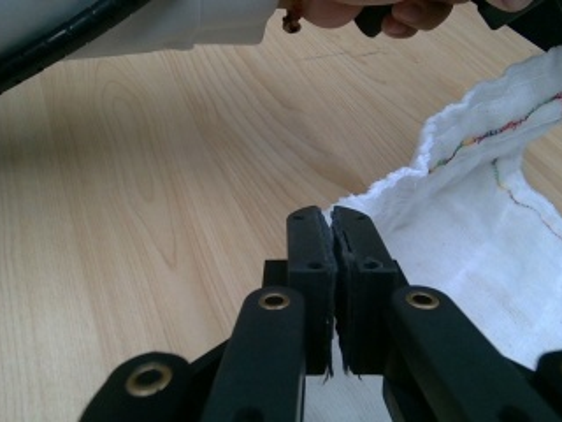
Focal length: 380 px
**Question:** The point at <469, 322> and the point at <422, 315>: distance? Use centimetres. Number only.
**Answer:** 0.7

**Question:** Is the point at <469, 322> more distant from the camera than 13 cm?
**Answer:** nope

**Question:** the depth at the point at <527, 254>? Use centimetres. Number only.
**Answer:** 23.8

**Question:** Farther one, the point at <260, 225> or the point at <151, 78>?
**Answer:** point at <151, 78>

